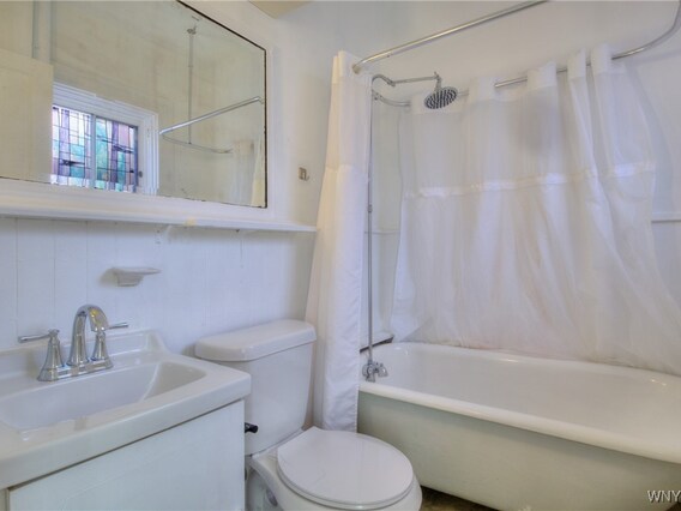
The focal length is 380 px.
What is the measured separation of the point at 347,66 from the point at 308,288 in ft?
3.45

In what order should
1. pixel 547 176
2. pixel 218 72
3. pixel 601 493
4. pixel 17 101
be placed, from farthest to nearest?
pixel 547 176, pixel 218 72, pixel 601 493, pixel 17 101

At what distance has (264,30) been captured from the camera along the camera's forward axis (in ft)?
5.44

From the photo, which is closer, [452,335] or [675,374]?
[675,374]

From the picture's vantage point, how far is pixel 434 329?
7.18 feet

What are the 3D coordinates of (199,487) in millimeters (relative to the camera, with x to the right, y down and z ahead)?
(-321, 528, 857)

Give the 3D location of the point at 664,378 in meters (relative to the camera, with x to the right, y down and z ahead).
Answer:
(1.34, 0.51, 1.58)

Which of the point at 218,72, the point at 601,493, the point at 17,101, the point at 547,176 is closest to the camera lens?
the point at 17,101

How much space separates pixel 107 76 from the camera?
46.5 inches

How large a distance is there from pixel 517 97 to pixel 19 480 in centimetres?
231

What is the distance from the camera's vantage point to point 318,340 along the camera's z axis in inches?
66.7

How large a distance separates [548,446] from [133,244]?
5.03 ft

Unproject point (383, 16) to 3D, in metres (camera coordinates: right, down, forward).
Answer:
(0.28, -1.56, 2.46)

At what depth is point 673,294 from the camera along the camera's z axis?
177 cm

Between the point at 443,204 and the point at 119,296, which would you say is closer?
the point at 119,296

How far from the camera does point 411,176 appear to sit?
2262mm

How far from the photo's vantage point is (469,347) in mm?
2103

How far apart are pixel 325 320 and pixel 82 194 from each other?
1.01 metres

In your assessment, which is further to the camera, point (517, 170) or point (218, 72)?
point (517, 170)

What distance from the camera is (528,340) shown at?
6.40 ft

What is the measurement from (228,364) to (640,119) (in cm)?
202

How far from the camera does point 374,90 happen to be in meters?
2.36

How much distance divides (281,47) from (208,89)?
1.57ft
